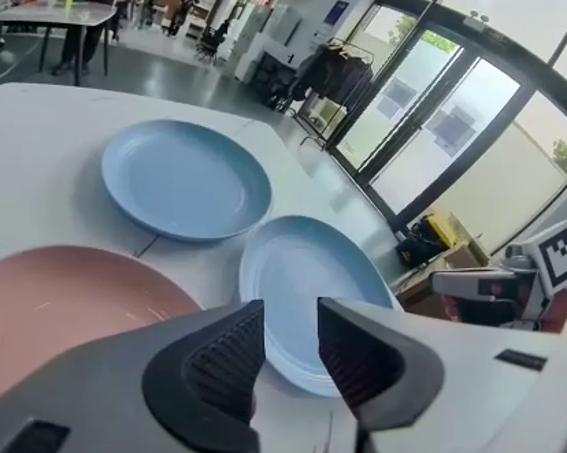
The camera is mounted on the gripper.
Judging by eye, the spot at (374,267) is 13.5 inches from the camera.
Judging by eye, the spot at (454,170) is 74.6 inches from the camera.
Judging by eye, the spot at (196,268) is 9.0 inches from the camera.
Judging by eye, the spot at (359,49) is 84.5 inches from the camera.
